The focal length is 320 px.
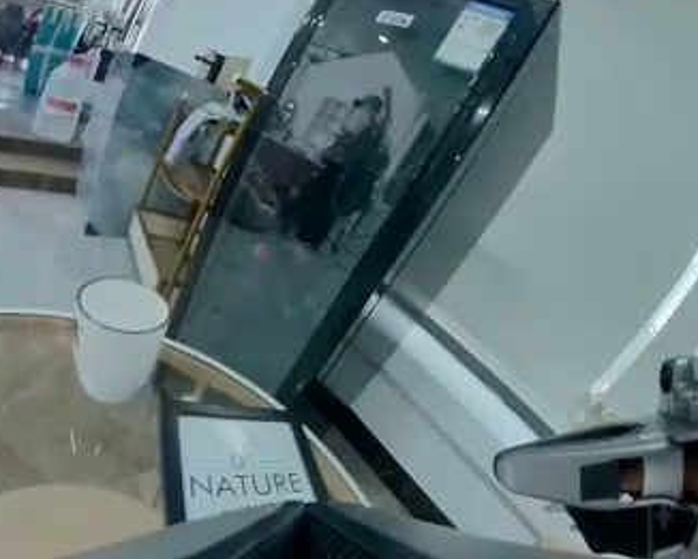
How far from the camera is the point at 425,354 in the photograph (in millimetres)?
1039

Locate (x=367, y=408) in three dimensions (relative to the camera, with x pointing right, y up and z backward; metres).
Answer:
(0.066, -0.406, -0.983)

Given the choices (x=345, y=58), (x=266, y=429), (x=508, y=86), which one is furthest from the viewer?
(x=345, y=58)

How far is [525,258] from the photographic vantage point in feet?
3.278

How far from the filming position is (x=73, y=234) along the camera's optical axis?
1.146m

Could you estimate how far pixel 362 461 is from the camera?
0.975m

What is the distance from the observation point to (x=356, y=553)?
67 millimetres

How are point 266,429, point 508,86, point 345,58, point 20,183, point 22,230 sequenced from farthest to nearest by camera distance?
point 20,183, point 22,230, point 345,58, point 508,86, point 266,429

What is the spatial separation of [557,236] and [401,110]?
76.3 cm

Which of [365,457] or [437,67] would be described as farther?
[365,457]

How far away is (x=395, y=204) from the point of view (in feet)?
1.466

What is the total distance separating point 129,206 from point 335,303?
1.293 metres

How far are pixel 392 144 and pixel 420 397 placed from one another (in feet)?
2.294

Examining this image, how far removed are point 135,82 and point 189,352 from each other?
1306 millimetres

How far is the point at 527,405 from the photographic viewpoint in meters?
0.970

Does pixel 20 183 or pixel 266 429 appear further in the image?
pixel 20 183

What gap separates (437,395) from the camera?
2.851 feet

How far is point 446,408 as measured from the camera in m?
0.852

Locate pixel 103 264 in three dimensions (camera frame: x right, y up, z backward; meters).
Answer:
(-0.974, 0.098, -1.098)

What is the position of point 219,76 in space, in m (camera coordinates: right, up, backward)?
(-0.611, 1.059, -1.483)

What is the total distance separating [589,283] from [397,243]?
2.608 feet

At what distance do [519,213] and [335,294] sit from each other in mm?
818

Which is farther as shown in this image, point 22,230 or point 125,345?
point 22,230
